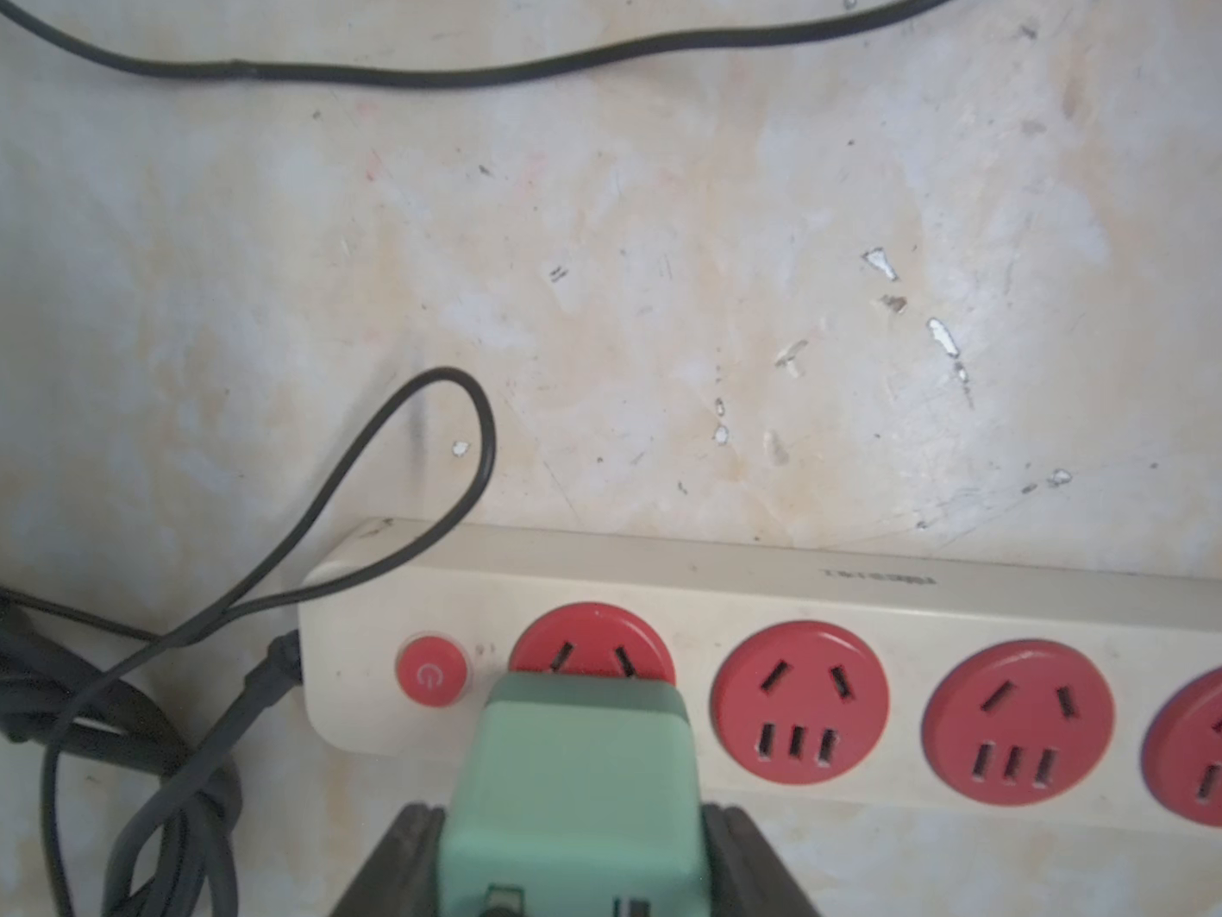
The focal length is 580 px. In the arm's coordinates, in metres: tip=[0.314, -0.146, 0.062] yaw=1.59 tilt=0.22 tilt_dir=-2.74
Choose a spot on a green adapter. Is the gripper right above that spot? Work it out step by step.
Green adapter: pixel (570, 778)
Where the gripper would land: (553, 818)
Gap right in the image: about 0.003 m
Gap up in the image: about 0.011 m
Image right, in the arm's axes = (cos(yaw), sin(yaw)) = (cos(1.59), sin(1.59)) = (-0.019, 1.000)
Image up, in the arm's axes = (-sin(yaw), cos(yaw)) = (-1.000, -0.019)
Move = gap right * image right + gap up * image up = 0.003 * (-0.019, 1.000) + 0.011 * (-1.000, -0.019) = (-0.011, 0.003) m
Target = tip + move = (0.314, -0.146) + (-0.011, 0.003) = (0.303, -0.143) m
Distance to move = sqrt((-0.011)^2 + 0.003^2) = 0.011 m
Lined up (within 0.02 m)? 0.011 < 0.02, so yes
